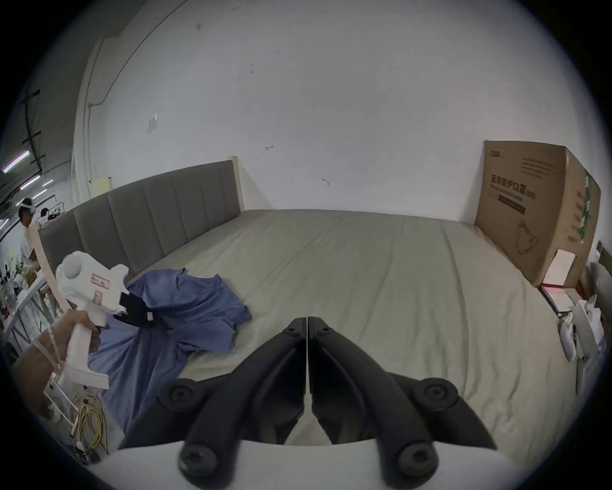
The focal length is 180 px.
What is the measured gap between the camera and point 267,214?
3.376 feet

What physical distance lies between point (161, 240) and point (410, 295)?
3.000 feet

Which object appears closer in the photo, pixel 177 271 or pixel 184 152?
pixel 177 271

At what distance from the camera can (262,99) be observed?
32.52 inches

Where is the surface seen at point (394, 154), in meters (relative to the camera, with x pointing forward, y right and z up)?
(0.780, 0.454, 0.464)

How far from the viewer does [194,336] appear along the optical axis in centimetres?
29.2

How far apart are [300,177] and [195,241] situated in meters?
0.66

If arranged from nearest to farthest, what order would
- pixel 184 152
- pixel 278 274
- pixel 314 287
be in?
pixel 314 287, pixel 278 274, pixel 184 152

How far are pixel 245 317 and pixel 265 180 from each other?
922 millimetres

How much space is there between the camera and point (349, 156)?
33.92 inches

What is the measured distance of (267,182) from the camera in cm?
107.8

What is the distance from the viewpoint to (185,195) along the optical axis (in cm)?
72.5

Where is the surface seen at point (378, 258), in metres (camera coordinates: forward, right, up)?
(0.525, 0.222, -0.039)

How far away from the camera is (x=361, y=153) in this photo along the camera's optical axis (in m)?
0.83

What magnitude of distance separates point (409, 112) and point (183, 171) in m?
1.16

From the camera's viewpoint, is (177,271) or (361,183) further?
(361,183)

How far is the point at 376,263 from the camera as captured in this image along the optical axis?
50.1 cm

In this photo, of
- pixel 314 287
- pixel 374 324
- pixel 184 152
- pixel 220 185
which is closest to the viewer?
pixel 374 324

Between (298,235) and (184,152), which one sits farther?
(184,152)

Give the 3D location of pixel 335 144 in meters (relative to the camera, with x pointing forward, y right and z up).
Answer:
(0.852, 0.157, 0.534)

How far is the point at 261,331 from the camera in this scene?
0.32 metres

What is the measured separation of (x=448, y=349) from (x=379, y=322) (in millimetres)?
153

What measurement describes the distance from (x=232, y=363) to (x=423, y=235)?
76.5 centimetres
